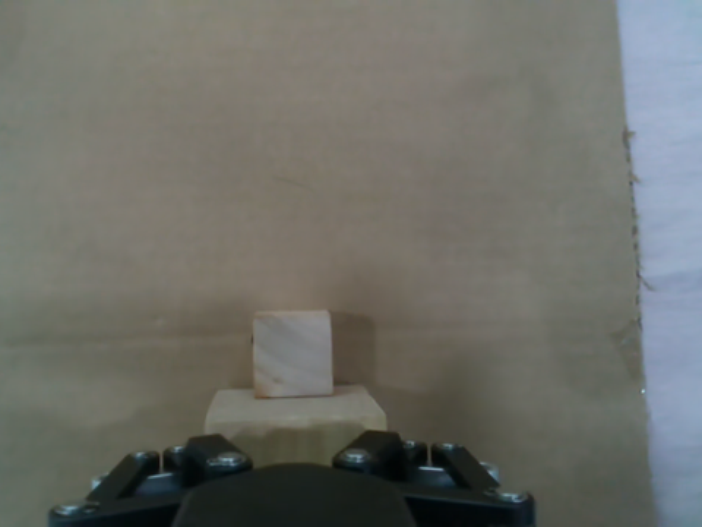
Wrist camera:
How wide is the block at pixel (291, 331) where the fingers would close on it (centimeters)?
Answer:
I'd say 2.5 centimeters.
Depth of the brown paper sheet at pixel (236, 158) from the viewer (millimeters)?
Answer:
Its depth is about 283 millimeters.
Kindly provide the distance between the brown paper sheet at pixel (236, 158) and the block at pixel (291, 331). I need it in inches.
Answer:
Best guess: 3.9 inches.
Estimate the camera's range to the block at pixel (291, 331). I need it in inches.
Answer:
About 8.5 inches from the camera.
